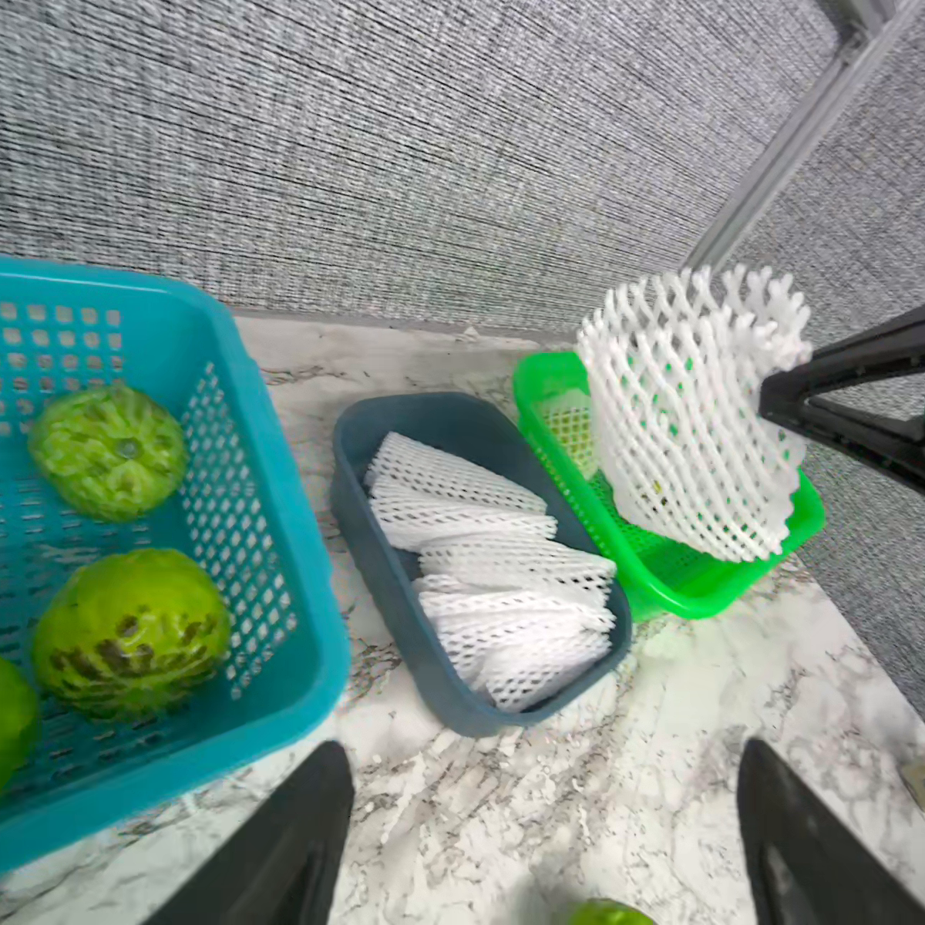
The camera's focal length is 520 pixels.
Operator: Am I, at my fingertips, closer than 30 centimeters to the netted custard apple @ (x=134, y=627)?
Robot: Yep.
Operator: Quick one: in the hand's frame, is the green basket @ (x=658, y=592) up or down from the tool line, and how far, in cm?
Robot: Down: 15.1 centimeters.
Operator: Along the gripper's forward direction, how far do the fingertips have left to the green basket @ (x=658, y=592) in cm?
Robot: Approx. 23.1 centimeters.
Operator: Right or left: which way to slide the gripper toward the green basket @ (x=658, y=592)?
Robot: Right.
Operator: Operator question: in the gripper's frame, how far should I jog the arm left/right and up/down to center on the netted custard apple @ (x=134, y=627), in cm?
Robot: Left: 16.8 centimeters and down: 6.5 centimeters.
